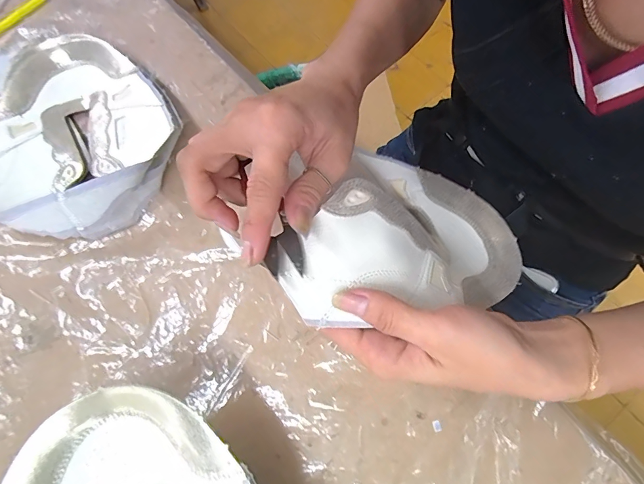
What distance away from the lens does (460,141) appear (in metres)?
0.380

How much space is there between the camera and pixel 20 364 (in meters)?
0.323

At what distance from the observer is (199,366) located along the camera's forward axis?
0.310 metres

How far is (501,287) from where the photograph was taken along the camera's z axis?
267 millimetres

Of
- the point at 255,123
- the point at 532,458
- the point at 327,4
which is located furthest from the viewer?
the point at 327,4

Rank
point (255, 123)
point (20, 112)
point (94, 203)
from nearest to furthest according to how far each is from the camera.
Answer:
point (255, 123) → point (94, 203) → point (20, 112)

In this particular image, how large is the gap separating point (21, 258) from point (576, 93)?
0.437m

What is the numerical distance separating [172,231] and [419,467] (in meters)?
0.274

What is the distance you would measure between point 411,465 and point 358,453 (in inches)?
1.52

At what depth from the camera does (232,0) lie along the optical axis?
1.487 meters

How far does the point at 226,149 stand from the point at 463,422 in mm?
246

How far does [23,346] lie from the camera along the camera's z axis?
32.9 centimetres

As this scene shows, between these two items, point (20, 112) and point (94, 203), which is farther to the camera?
point (20, 112)

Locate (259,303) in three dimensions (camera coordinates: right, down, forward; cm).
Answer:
(-5.0, 5.1, 32.0)

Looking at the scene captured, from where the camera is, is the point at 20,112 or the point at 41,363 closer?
the point at 41,363

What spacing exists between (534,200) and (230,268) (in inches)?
10.95

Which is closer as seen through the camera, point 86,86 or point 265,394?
point 265,394

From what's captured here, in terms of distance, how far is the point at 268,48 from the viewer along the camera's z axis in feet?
4.800

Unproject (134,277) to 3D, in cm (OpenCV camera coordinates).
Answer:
(-15.4, 2.9, 33.4)

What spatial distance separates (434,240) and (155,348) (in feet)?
0.771

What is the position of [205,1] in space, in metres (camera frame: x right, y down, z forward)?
(-0.429, -0.899, 1.475)

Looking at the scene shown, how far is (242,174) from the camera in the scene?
0.792ft

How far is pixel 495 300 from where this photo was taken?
0.255m
